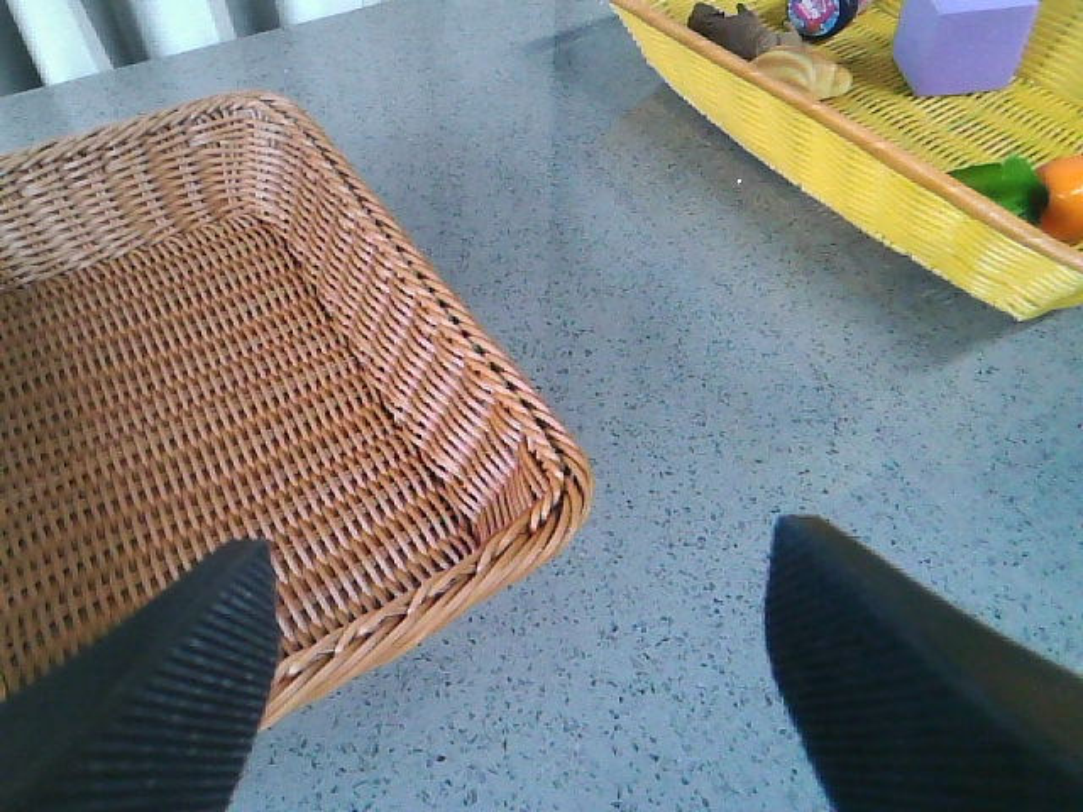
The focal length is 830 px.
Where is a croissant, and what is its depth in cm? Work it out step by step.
Pixel: (799, 66)
Edges: (770, 51), (848, 88)
Size in pixels = √((848 - 770)² + (88 - 51)²) = 86 px
Physical size ≈ 5.6 cm
Depth = focal length × physical size / size in pixels = 830 × 5.6 / 86 = 54.0 cm
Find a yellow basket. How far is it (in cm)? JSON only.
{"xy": [874, 151], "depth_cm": 40.3}
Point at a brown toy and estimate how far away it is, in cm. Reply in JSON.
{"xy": [738, 32], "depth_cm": 53.7}
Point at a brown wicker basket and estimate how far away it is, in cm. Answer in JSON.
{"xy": [239, 359], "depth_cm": 39.3}
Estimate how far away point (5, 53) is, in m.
0.585
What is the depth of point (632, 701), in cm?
29.5
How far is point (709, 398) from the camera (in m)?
0.388
